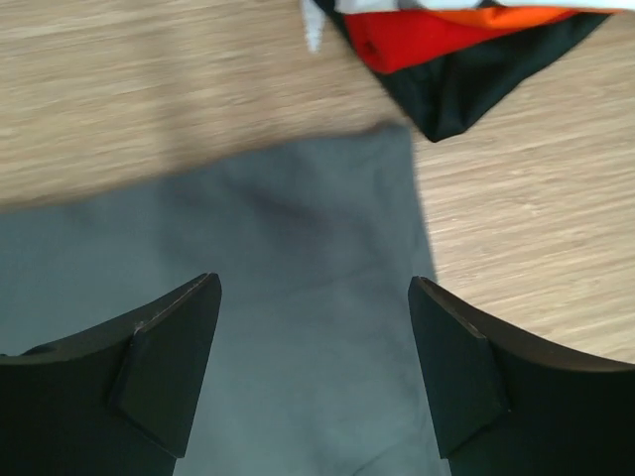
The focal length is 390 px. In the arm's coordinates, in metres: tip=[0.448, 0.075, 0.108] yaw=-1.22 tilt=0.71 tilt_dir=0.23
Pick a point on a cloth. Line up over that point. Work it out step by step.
Cloth: pixel (308, 228)
Spot straight below the gripper: (298, 243)
Offset right in the picture ≈ 0.006 m
Offset up in the picture ≈ 0.008 m
Picture right, in the arm's axes = (cos(yaw), sin(yaw)) = (cos(-1.22), sin(-1.22)) = (0.344, -0.939)
Picture up, in the arm's axes = (-sin(yaw), cos(yaw)) = (0.939, 0.344)
Move = offset right * picture right + offset up * picture up = 0.006 * (0.344, -0.939) + 0.008 * (0.939, 0.344) = (0.010, -0.003) m
Goal = tip + move = (0.448, 0.075) + (0.010, -0.003) = (0.458, 0.072) m
Distance to move = sqrt(0.010^2 + (-0.003)^2) = 0.010 m
Lined up already (within 0.02 m)? 0.010 < 0.02, so yes
